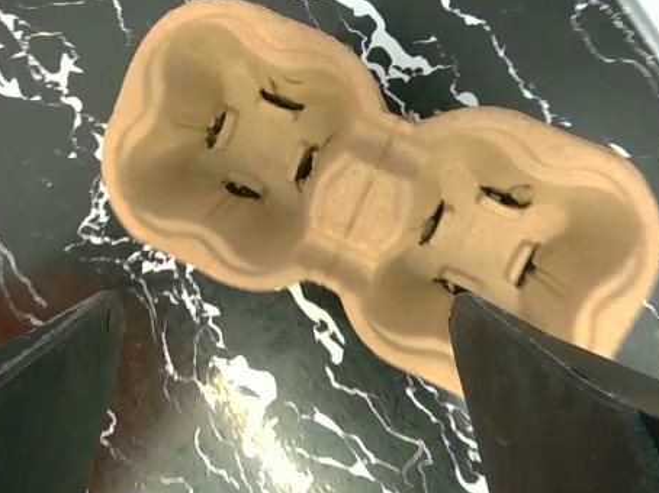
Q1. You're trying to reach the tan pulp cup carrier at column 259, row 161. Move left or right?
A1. Hmm, left.

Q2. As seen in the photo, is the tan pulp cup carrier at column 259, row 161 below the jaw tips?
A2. No.

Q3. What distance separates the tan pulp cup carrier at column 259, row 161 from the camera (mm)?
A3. That's 267 millimetres.

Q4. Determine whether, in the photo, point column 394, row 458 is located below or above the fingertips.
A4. Point column 394, row 458 appears below the fingertips in the photo.

